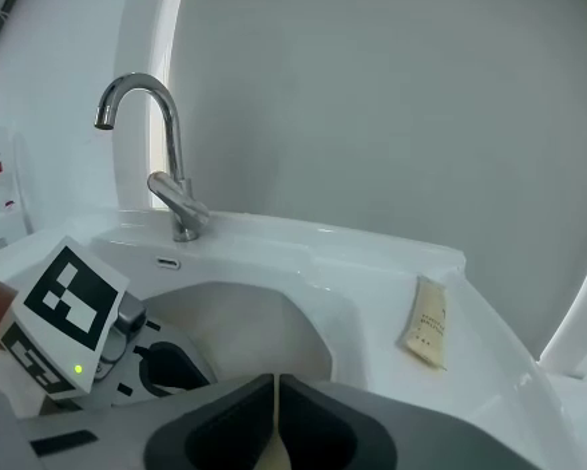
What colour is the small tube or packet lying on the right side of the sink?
It is beige.
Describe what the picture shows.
A gripper is held in front of a sink with a curved tap, with a marker-covered device on the left and a small packet resting on the right side of the sink.
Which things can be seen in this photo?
A sink, a tap, a small tube or packet, a device with black-and-white square markers, and dark gripper fingers.
How far away from the viewer does the spot at pixel (231, 406) sit?
Somewhere near 5.8 cm.
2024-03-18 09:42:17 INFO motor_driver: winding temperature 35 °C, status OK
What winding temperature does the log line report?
35 °C
